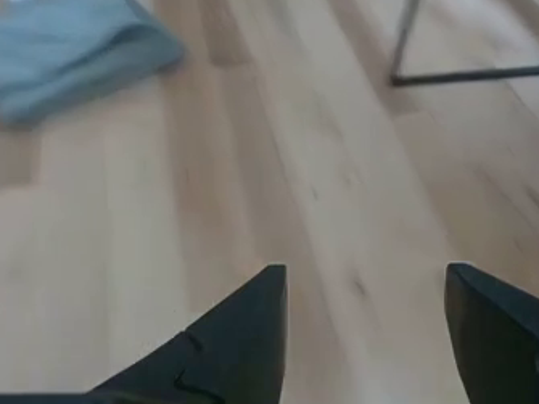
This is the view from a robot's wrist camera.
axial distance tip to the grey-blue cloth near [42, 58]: 0.324 m
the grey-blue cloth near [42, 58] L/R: left
